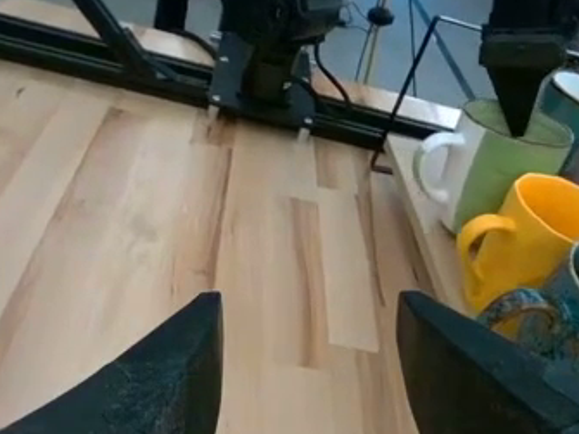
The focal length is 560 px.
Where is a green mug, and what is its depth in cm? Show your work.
Position in the image: (465, 180)
Opposite edges: (423, 192), (547, 116)
Span in the image = √((547 − 423)² + (192 − 116)²) = 145 px
Physical span ≈ 11.9 cm
Depth = focal length × physical span ÷ span in the image = 560 × 11.9 ÷ 145 = 46.0 cm
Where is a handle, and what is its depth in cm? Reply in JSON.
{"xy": [443, 140], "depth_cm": 47.9}
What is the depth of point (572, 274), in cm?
30.3
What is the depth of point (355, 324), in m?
0.454
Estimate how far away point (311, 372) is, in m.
0.406
